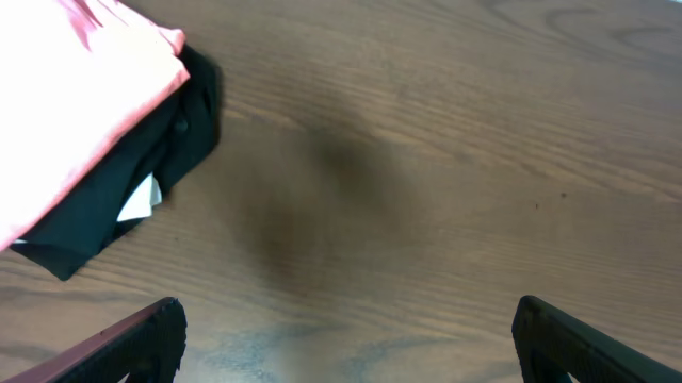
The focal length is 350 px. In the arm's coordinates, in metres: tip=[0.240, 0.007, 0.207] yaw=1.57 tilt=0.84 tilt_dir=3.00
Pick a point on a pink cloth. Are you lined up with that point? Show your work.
Pink cloth: pixel (91, 65)
Spot straight below the gripper: (301, 322)
Error right in the image ≈ -0.149 m
Error up in the image ≈ 0.151 m
Image right, in the arm's axes = (cos(yaw), sin(yaw)) = (cos(1.57), sin(1.57)) = (0.001, 1.000)
Image up, in the arm's axes = (-sin(yaw), cos(yaw)) = (-1.000, 0.001)
Move = error right * image right + error up * image up = -0.149 * (0.001, 1.000) + 0.151 * (-1.000, 0.001) = (-0.151, -0.149) m
Target = tip + move = (0.240, 0.007) + (-0.151, -0.149) = (0.089, -0.142) m
Length of the move = sqrt((-0.151)^2 + (-0.149)^2) = 0.212 m
Lined up (within 0.02 m)? 0.212 >= 0.02, so no
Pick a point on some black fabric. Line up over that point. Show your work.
Black fabric: pixel (172, 139)
Spot straight below the gripper: (301, 322)
Error right in the image ≈ -0.119 m
Error up in the image ≈ 0.143 m
Image right, in the arm's axes = (cos(yaw), sin(yaw)) = (cos(1.57), sin(1.57)) = (0.001, 1.000)
Image up, in the arm's axes = (-sin(yaw), cos(yaw)) = (-1.000, 0.001)
Move = error right * image right + error up * image up = -0.119 * (0.001, 1.000) + 0.143 * (-1.000, 0.001) = (-0.143, -0.119) m
Target = tip + move = (0.240, 0.007) + (-0.143, -0.119) = (0.097, -0.112) m
Length of the move = sqrt((-0.143)^2 + (-0.119)^2) = 0.186 m
Lined up to begin with (within 0.02 m)? 0.186 >= 0.02, so no
